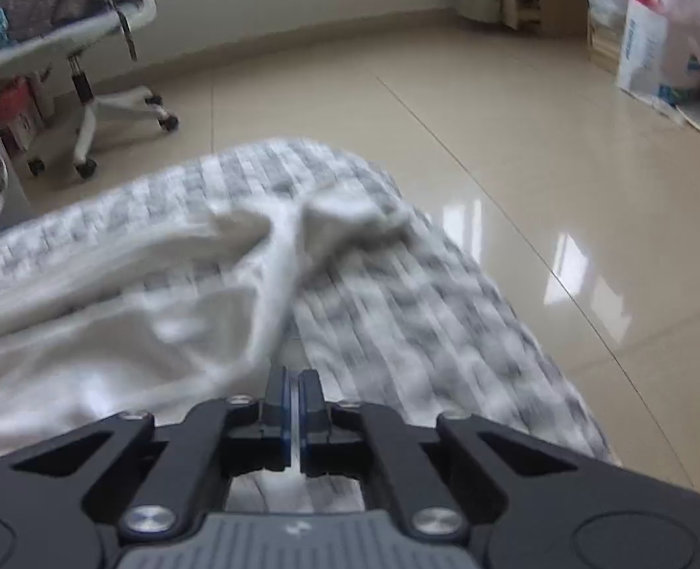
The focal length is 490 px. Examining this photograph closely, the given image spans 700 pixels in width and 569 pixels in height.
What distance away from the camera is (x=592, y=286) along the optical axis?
80.4 centimetres

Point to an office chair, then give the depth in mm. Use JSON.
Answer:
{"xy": [89, 25], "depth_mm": 1134}

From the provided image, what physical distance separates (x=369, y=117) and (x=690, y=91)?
1095 millimetres

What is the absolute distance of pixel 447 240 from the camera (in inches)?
12.74

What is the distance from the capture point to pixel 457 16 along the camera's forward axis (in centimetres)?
209.6

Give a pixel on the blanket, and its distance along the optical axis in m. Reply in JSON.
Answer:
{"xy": [422, 310], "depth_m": 0.264}

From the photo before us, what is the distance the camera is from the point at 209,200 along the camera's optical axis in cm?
35.6

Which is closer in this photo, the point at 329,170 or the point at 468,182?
the point at 329,170

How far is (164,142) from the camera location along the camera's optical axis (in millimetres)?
1456

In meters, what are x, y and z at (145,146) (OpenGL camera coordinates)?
(-0.659, 0.447, -1.451)

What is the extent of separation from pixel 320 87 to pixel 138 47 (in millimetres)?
934

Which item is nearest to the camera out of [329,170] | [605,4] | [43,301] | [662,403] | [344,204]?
[43,301]

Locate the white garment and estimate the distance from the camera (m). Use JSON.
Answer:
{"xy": [60, 323], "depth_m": 0.276}

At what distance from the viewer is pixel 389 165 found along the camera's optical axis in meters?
1.178

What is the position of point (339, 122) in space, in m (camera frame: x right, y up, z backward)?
(-0.026, 0.479, -1.402)

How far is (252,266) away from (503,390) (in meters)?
0.162

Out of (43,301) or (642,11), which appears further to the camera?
(642,11)

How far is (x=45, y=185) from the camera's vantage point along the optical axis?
1.360 meters

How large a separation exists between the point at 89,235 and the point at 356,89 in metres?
1.397

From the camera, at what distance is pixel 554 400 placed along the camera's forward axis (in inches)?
8.61

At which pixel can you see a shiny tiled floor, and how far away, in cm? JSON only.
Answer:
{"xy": [422, 86], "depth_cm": 154.9}
